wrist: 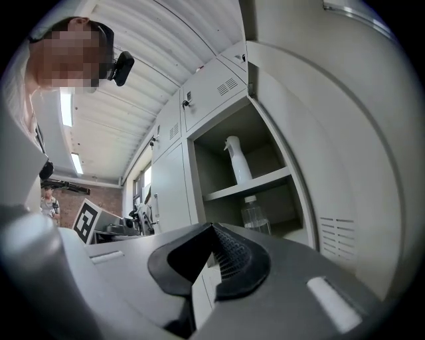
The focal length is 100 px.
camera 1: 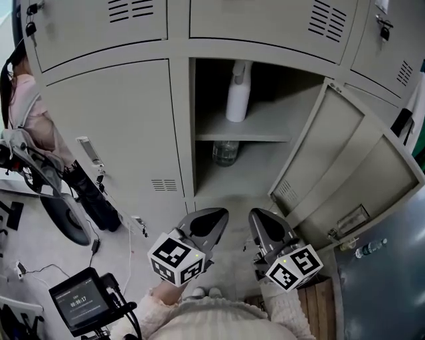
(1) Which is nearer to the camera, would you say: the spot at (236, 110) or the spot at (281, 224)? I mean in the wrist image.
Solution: spot at (236, 110)
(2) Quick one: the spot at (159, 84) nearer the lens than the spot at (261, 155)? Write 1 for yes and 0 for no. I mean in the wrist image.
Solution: 0
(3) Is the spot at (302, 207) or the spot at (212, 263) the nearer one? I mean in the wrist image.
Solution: spot at (302, 207)
